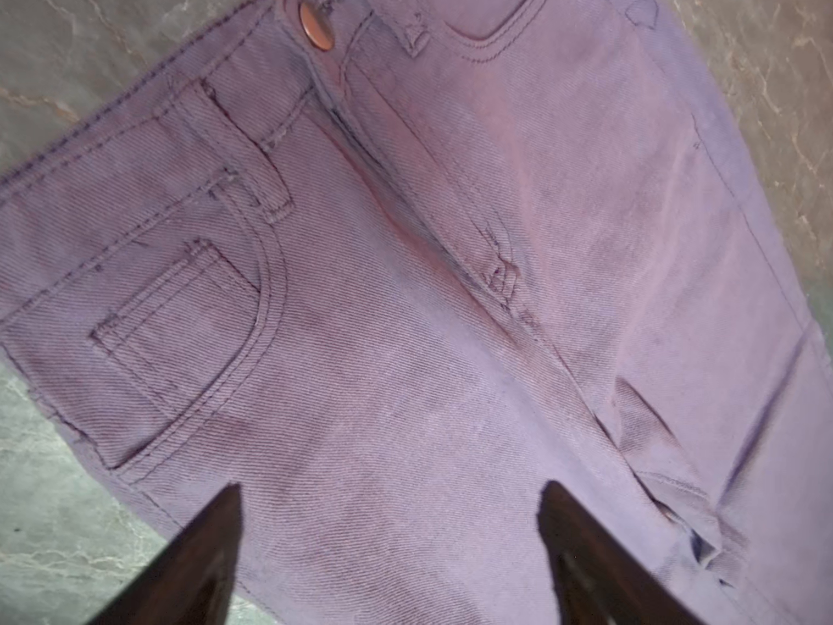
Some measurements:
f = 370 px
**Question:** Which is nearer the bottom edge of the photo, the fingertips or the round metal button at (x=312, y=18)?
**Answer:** The fingertips

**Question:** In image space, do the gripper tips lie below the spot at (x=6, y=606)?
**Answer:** No

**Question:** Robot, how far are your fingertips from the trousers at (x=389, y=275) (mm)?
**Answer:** About 104 mm

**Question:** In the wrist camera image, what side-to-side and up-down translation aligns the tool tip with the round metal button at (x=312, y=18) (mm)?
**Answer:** 35 mm to the left, then 115 mm up

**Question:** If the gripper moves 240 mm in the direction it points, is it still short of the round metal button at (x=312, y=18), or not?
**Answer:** No

